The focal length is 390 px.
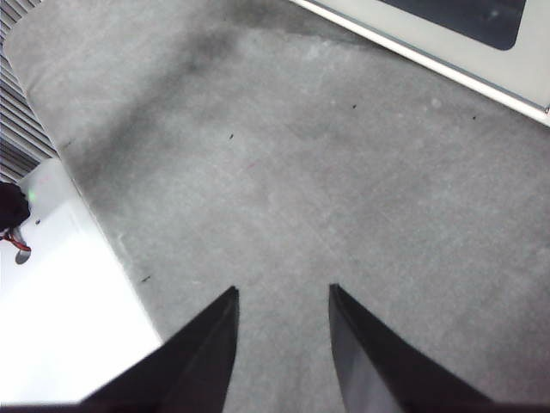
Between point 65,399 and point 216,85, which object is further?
point 216,85

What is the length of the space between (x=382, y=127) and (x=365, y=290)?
144mm

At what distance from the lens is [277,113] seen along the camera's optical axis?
1.264 feet

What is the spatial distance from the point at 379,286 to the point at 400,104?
16.5 cm

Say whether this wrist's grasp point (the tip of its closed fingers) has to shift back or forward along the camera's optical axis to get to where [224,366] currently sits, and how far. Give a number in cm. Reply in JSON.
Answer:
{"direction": "back", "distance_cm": 2.0}

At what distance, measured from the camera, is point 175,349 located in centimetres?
8.4

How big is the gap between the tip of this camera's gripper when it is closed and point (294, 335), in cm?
17.9

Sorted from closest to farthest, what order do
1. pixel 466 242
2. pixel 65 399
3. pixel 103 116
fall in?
pixel 466 242 → pixel 65 399 → pixel 103 116

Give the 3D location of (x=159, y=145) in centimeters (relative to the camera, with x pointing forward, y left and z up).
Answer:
(41.6, 13.1, 6.4)

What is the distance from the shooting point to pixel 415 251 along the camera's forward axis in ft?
0.945

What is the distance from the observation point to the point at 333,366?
0.891 ft

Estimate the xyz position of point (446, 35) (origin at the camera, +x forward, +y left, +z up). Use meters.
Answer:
(0.291, -0.123, 0.127)

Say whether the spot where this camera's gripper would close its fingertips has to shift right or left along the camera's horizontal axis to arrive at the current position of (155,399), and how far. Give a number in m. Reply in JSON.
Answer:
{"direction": "left", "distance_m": 0.023}

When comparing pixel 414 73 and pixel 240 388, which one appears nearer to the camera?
pixel 240 388

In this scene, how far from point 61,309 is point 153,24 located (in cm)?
36.9

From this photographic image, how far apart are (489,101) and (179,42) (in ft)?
1.170

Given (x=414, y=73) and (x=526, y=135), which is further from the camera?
(x=414, y=73)

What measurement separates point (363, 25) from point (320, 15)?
2.52 inches

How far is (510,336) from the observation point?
24.8 cm

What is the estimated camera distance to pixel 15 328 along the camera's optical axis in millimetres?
370

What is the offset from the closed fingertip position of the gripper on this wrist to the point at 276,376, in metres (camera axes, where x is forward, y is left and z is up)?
(0.157, 0.005, -0.094)

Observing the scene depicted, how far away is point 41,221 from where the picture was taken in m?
0.418

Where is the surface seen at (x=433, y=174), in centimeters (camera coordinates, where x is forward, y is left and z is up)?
(30.9, -12.1, 2.5)

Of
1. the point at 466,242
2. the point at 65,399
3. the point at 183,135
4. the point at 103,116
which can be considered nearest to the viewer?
the point at 466,242

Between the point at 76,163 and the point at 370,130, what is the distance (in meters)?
0.330

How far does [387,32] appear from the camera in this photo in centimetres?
34.6

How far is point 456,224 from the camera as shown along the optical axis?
0.287m
